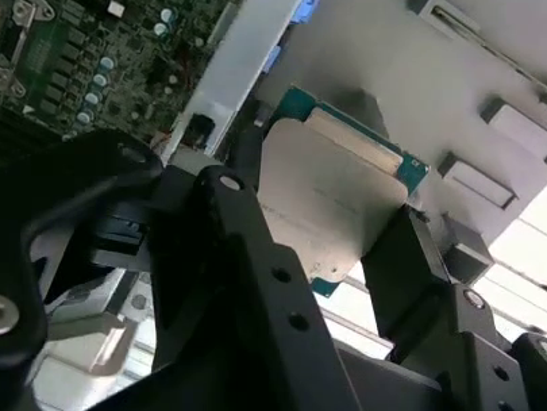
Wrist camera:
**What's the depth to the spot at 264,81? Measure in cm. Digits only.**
35.2

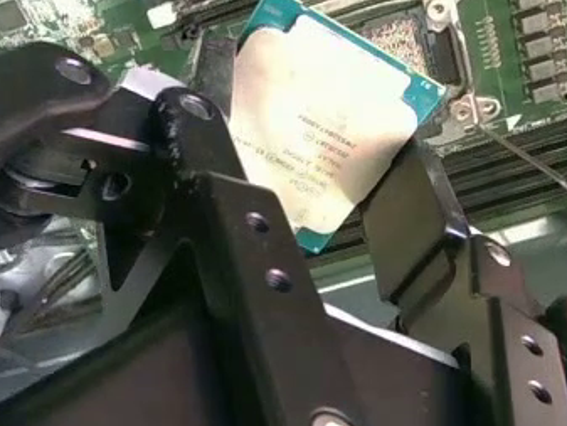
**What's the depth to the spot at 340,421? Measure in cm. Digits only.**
6.7

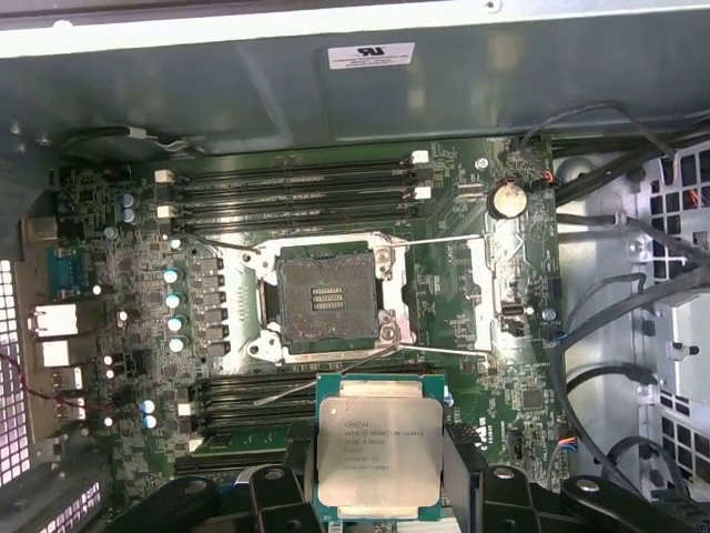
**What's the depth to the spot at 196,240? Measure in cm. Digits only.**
26.9

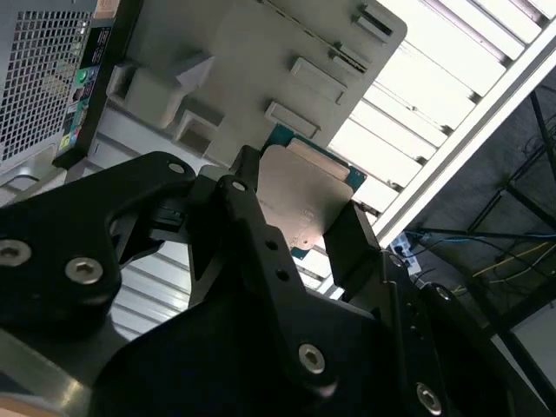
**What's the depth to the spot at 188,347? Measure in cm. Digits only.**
6.2

